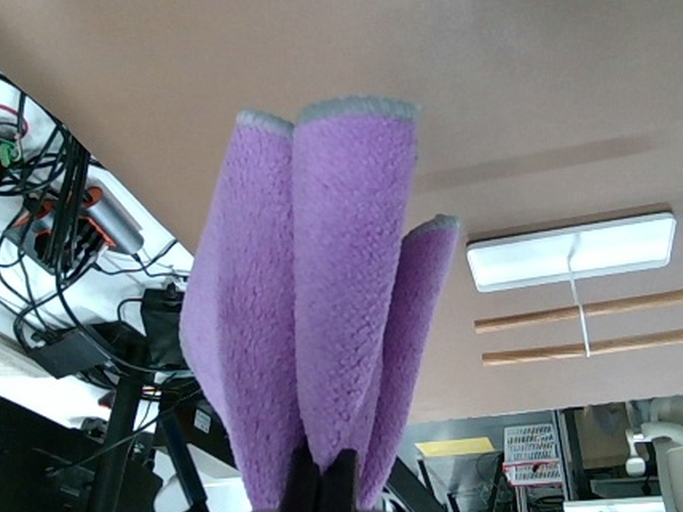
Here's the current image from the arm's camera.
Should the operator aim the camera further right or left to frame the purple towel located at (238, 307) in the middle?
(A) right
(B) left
B
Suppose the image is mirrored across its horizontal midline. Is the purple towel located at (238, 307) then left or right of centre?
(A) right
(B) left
B
